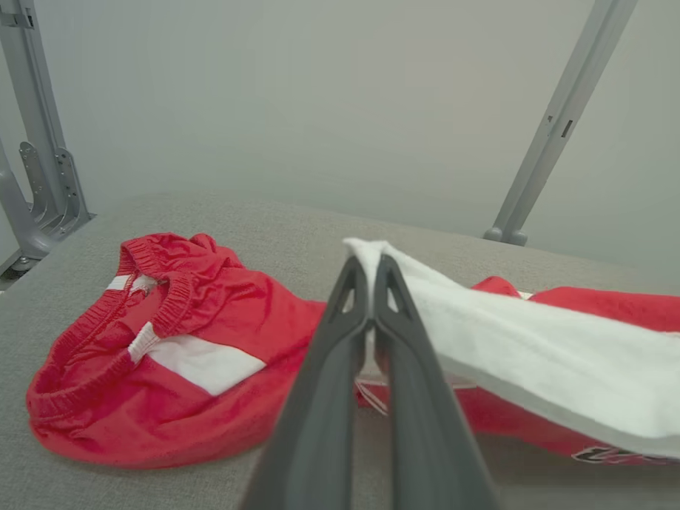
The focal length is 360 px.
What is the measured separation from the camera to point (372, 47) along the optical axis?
0.629m

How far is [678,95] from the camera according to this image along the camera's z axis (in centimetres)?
62.8

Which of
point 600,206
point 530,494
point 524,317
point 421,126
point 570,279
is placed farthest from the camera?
point 600,206

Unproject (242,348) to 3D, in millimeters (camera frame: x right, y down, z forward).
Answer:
(-70, 67, 265)

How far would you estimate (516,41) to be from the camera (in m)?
0.604

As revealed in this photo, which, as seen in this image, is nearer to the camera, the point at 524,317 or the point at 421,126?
the point at 524,317

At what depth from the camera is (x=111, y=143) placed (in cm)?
77.3

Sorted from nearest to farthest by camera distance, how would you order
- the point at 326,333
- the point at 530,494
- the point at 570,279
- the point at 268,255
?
1. the point at 326,333
2. the point at 530,494
3. the point at 268,255
4. the point at 570,279

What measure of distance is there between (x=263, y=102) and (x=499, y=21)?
447 millimetres

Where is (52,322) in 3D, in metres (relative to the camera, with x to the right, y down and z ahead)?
(-0.236, 0.055, 0.304)

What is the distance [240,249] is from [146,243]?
9.6 centimetres

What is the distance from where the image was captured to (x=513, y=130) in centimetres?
69.3

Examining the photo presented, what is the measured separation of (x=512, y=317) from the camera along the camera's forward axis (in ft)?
0.356

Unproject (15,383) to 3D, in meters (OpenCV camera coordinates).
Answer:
(-0.227, 0.090, 0.258)

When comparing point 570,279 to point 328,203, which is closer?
point 570,279

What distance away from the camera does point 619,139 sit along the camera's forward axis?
2.256ft

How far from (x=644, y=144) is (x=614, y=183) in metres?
0.092

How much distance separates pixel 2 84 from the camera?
2.145 feet

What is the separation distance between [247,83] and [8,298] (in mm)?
524

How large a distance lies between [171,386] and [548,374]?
0.741 ft

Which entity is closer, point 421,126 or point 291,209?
point 291,209

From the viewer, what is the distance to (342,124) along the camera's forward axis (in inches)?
28.09

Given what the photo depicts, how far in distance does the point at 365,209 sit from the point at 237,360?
0.601 m
